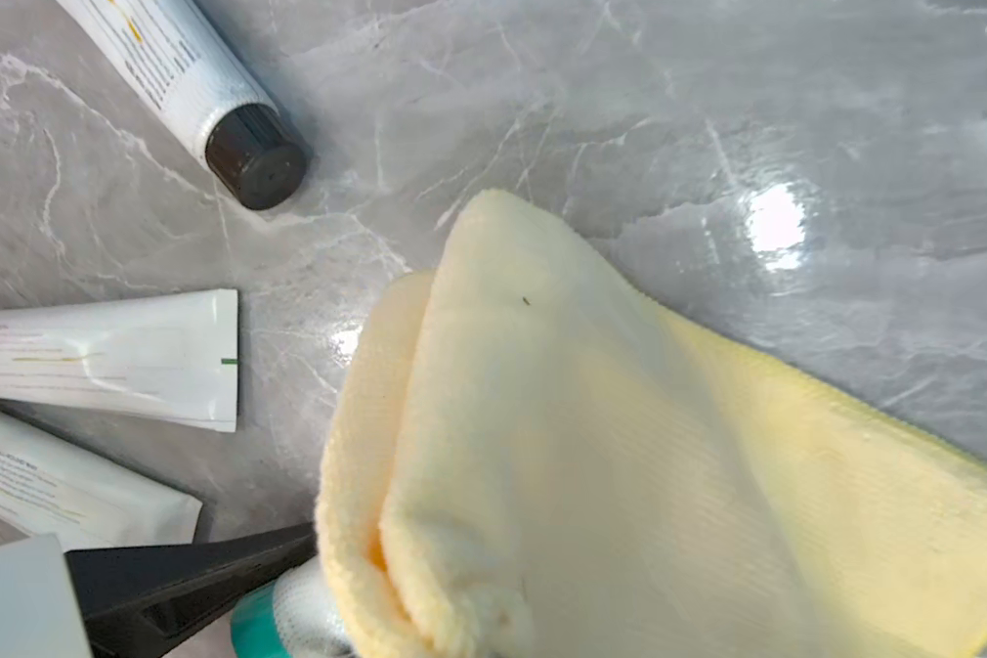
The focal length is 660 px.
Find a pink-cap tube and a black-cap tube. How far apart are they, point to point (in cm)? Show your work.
Pink-cap tube: pixel (84, 357), depth: about 25.4 cm
Black-cap tube: pixel (147, 39), depth: about 22.6 cm
Gap in the image plane: about 10.9 cm
Depth gap = 25.4 - 22.6 = 2.8 cm
Total distance = sqrt(gap in the image plane^2 + depth gap^2) = sqrt(10.9^2 + 2.8^2) = 11.3 cm
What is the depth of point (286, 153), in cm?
21.5
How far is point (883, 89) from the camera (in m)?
0.17
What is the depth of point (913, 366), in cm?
17.4
